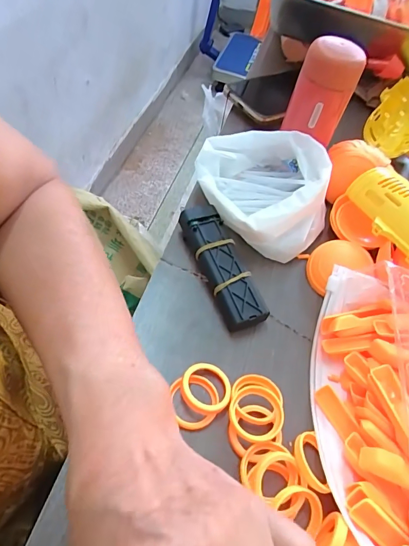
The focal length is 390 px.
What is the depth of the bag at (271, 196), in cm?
34.3
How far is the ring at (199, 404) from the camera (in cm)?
26.0
